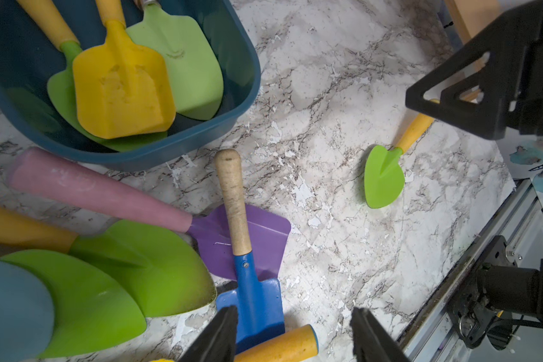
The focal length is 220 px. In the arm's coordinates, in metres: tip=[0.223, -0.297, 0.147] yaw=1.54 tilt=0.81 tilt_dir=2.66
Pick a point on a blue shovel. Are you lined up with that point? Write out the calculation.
Blue shovel: at (255, 297)
Spot straight below the gripper: (240, 283)
Error right in the picture: about 0.015 m
Error up in the picture: about -0.013 m
Picture right, in the arm's axes = (cos(yaw), sin(yaw)) = (cos(1.54), sin(1.54)) = (0.031, 1.000)
Picture up, in the arm's axes = (-sin(yaw), cos(yaw)) = (-1.000, 0.031)
Move = error right * picture right + error up * picture up = 0.015 * (0.031, 1.000) + (-0.013) * (-1.000, 0.031) = (0.013, 0.015) m
Goal = tip + move = (0.223, -0.297) + (0.013, 0.015) = (0.236, -0.282) m
Distance to move = sqrt(0.013^2 + 0.015^2) = 0.01985 m
Lined up (within 0.02 m)? 0.01985 < 0.02, so yes
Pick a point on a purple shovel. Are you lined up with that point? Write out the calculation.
Purple shovel: at (44, 175)
Spot straight below the gripper: (240, 283)
Error right in the picture: about -0.125 m
Error up in the picture: about 0.067 m
Picture right, in the arm's axes = (cos(yaw), sin(yaw)) = (cos(1.54), sin(1.54)) = (0.031, 1.000)
Picture up, in the arm's axes = (-sin(yaw), cos(yaw)) = (-1.000, 0.031)
Move = error right * picture right + error up * picture up = -0.125 * (0.031, 1.000) + 0.067 * (-1.000, 0.031) = (-0.071, -0.123) m
Goal = tip + move = (0.223, -0.297) + (-0.071, -0.123) = (0.152, -0.420) m
Distance to move = sqrt((-0.071)^2 + (-0.123)^2) = 0.142 m
Lined up (within 0.02 m)? 0.142 >= 0.02, so no
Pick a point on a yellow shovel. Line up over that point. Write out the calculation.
Yellow shovel: at (123, 88)
Spot straight below the gripper: (240, 283)
Error right in the picture: about -0.113 m
Error up in the picture: about 0.158 m
Picture right, in the arm's axes = (cos(yaw), sin(yaw)) = (cos(1.54), sin(1.54)) = (0.031, 1.000)
Picture up, in the arm's axes = (-sin(yaw), cos(yaw)) = (-1.000, 0.031)
Move = error right * picture right + error up * picture up = -0.113 * (0.031, 1.000) + 0.158 * (-1.000, 0.031) = (-0.162, -0.108) m
Goal = tip + move = (0.223, -0.297) + (-0.162, -0.108) = (0.061, -0.405) m
Distance to move = sqrt((-0.162)^2 + (-0.108)^2) = 0.195 m
Lined up before moving (within 0.02 m)? 0.195 >= 0.02, so no
